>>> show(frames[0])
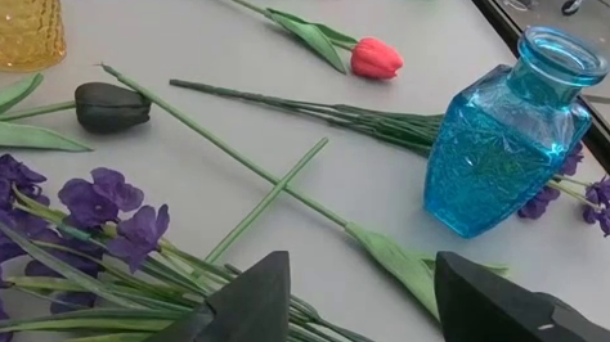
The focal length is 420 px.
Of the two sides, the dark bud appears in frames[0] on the left.
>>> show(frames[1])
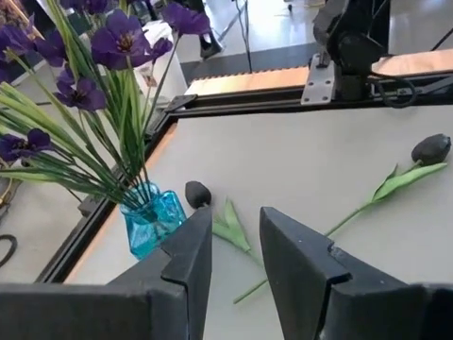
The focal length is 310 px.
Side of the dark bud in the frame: right.
